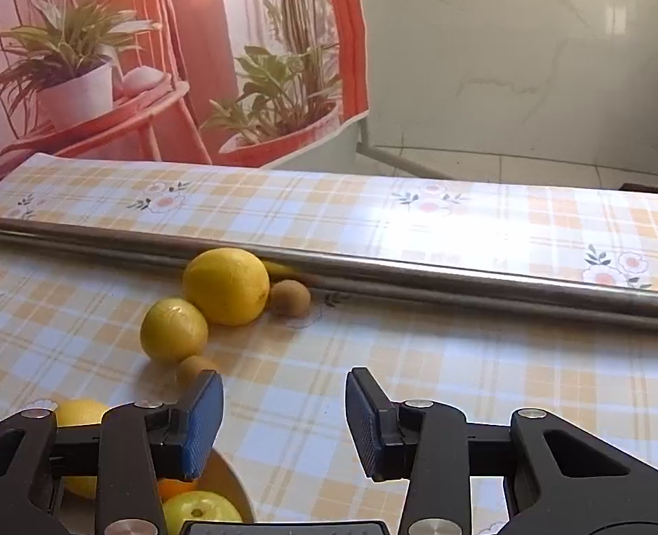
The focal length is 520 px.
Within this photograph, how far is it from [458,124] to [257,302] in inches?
47.48

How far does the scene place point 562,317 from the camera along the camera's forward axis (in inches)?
13.00

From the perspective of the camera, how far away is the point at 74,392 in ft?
1.09

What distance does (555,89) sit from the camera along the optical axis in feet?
4.11

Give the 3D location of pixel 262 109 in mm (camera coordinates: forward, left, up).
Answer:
(1071, 140, 341)

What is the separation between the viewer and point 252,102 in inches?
41.26

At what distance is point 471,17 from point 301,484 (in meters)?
1.26

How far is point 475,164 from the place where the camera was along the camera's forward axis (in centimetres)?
140.2

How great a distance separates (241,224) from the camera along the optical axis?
0.47 meters

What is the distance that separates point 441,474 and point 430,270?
285 millimetres

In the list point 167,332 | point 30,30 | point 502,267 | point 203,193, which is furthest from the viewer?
point 30,30

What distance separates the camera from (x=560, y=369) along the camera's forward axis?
1.011ft

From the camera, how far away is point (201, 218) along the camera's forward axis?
0.48 m

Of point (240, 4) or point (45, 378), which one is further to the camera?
point (240, 4)

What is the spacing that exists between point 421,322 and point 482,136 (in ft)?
3.89

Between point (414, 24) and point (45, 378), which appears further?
point (414, 24)

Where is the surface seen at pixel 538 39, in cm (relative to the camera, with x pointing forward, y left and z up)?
(118.0, -56.0, 58.8)

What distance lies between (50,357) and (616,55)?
1404 millimetres

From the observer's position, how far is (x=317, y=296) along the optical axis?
1.273 ft

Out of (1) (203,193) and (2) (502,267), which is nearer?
(2) (502,267)

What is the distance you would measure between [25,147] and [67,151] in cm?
7.8

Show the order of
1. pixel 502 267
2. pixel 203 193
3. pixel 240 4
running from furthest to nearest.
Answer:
pixel 240 4
pixel 203 193
pixel 502 267

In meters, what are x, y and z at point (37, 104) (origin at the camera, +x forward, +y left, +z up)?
(0.725, 0.477, 0.271)
